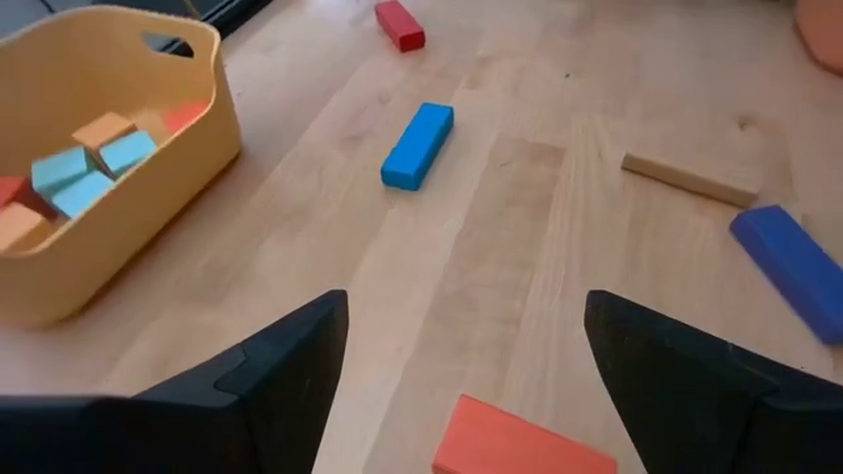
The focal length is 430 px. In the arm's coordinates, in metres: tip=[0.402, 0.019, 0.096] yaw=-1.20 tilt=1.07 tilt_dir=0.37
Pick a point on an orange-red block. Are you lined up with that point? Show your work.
Orange-red block: at (523, 445)
Going straight down, the gripper lands at: (455, 414)
Error right in the image ≈ 0.024 m
Error up in the image ≈ -0.012 m
Image right, in the arm's axes = (cos(yaw), sin(yaw)) = (cos(-1.20), sin(-1.20)) = (0.362, -0.932)
Image up, in the arm's axes = (-sin(yaw), cos(yaw)) = (0.932, 0.362)
Move = error right × image right + error up × image up = 0.024 × (0.362, -0.932) + (-0.012) × (0.932, 0.362) = (-0.002, -0.027) m
Goal = tip + move = (0.402, 0.019) + (-0.002, -0.027) = (0.400, -0.008) m
Length of the move = √((-0.002)² + (-0.027)²) = 0.027 m
Lined up (within 0.02 m)? 0.027 ≥ 0.02, so no
